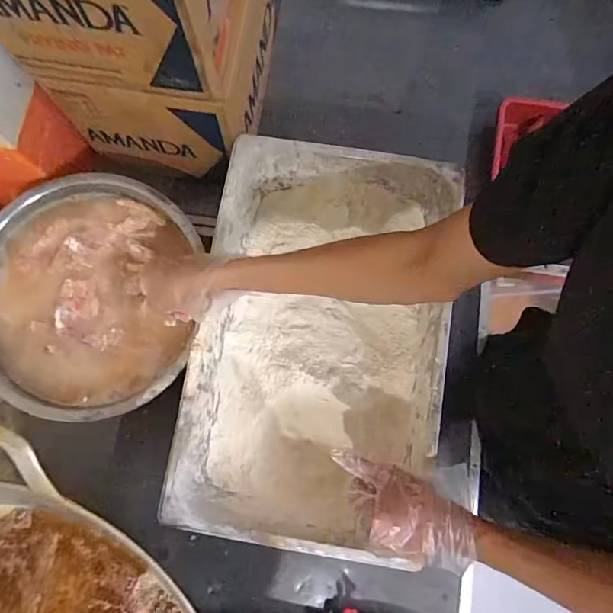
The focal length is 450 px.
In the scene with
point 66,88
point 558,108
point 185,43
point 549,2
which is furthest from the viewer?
point 549,2

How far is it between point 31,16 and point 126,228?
0.270 metres

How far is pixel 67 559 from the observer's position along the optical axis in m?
0.447

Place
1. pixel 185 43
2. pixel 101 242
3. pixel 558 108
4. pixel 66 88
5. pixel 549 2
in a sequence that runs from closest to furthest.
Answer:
1. pixel 185 43
2. pixel 66 88
3. pixel 101 242
4. pixel 558 108
5. pixel 549 2

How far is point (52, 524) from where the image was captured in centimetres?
45.4

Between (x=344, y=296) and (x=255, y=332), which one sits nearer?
(x=344, y=296)

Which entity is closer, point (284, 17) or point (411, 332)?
point (411, 332)

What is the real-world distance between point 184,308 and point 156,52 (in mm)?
278

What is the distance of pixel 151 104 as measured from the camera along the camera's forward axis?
1.882ft

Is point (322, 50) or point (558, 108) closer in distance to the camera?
point (558, 108)

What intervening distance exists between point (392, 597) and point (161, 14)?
2.584 feet

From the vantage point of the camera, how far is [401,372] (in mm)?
662

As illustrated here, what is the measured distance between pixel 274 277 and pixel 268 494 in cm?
34.4

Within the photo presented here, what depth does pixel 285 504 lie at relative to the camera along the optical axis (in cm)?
65.7

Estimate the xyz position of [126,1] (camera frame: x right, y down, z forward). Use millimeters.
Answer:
(-167, -284, 419)

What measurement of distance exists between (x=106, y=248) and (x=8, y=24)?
276mm

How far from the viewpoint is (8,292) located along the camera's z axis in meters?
0.636

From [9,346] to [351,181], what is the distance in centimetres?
53.9

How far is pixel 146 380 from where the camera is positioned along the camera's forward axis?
2.039 ft

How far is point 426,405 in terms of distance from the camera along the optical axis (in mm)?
581

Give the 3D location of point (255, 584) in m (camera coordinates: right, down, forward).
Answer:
(-0.075, 0.410, 0.664)

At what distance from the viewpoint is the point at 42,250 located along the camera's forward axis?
646mm

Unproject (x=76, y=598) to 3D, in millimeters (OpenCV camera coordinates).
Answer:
(-224, 284, 439)
